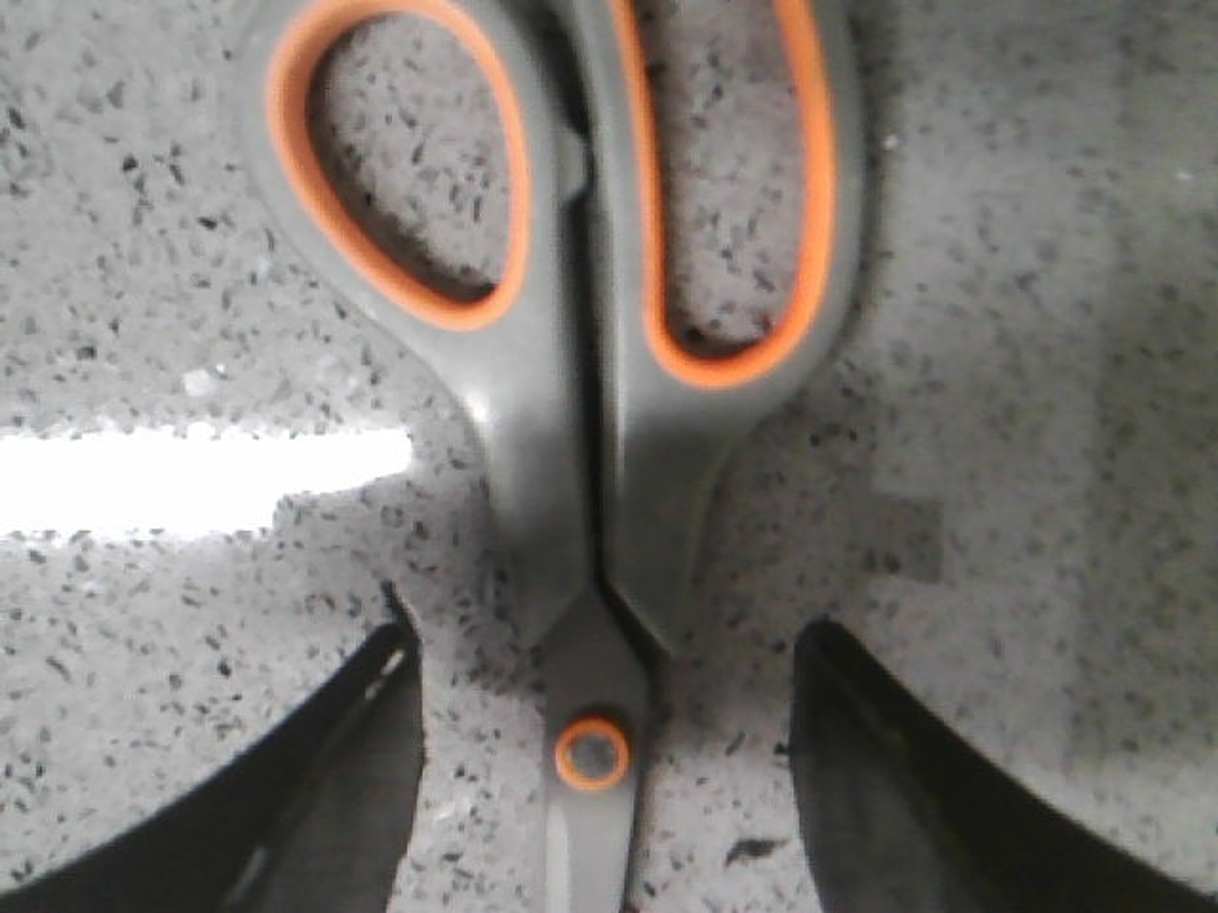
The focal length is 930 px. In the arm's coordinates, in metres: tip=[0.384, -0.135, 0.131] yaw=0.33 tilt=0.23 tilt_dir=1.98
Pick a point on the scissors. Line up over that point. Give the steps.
Scissors: pixel (606, 446)
Where the gripper would land: (621, 645)
Error right in the image ≈ -0.002 m
Error up in the image ≈ 0.029 m
Image right, in the arm's axes = (cos(yaw), sin(yaw)) = (cos(0.33), sin(0.33)) = (0.946, 0.324)
Image up, in the arm's axes = (-sin(yaw), cos(yaw)) = (-0.324, 0.946)
Move = error right × image right + error up × image up = -0.002 × (0.946, 0.324) + 0.029 × (-0.324, 0.946) = (-0.011, 0.027) m
Target = tip + move = (0.384, -0.135) + (-0.011, 0.027) = (0.373, -0.108) m
Length of the move = √((-0.011)² + 0.027²) = 0.029 m
Lined up to begin with (within 0.02 m)? 0.029 ≥ 0.02, so no
